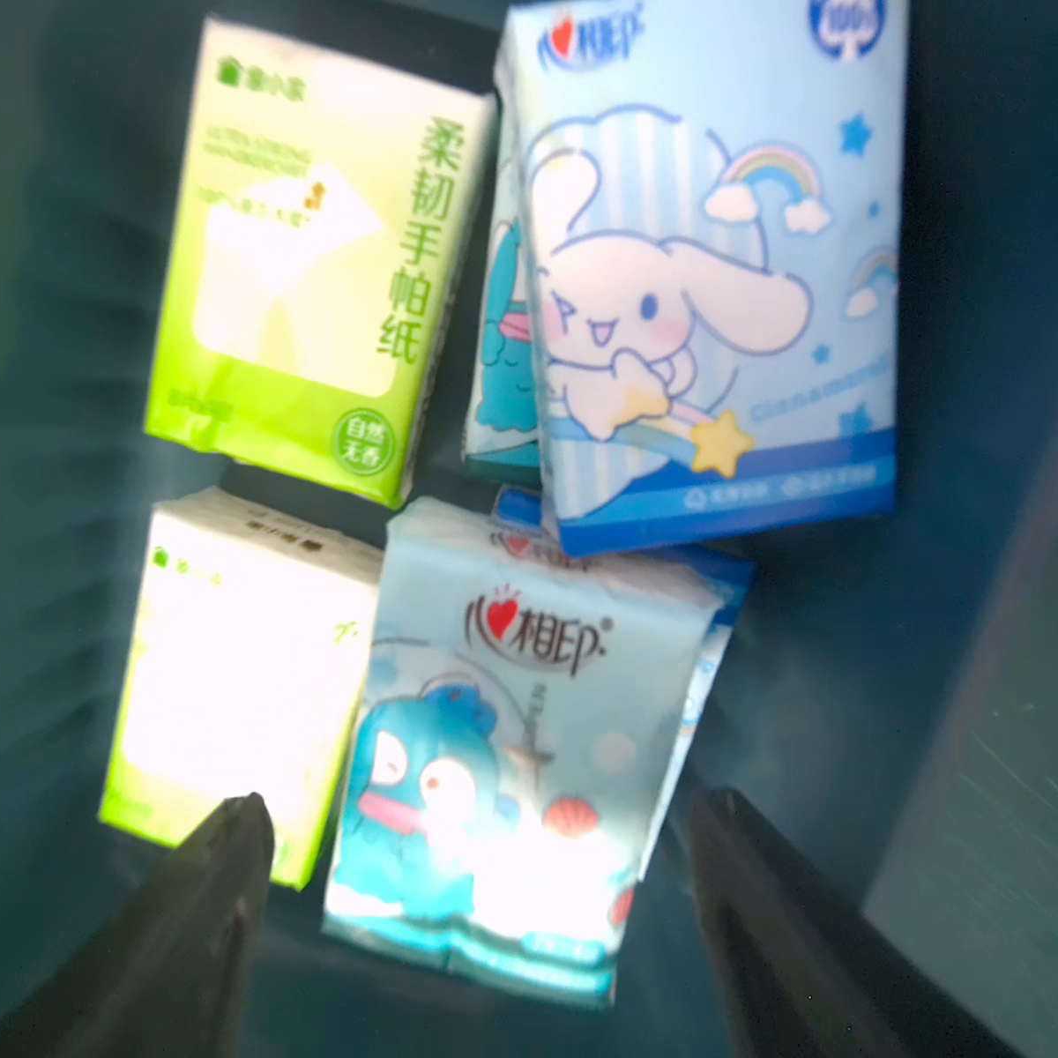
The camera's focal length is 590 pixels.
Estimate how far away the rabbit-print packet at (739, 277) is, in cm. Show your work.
Real size ≈ 5.2 cm
Edge pixels: (528, 277), (897, 277)
Size in pixels = 897 − 528 = 369 px
Distance = focal length × real size / size in pixels = 590 × 5.2 / 369 = 8.3 cm
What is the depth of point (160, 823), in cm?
13.4
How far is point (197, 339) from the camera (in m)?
0.113
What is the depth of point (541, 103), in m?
0.085
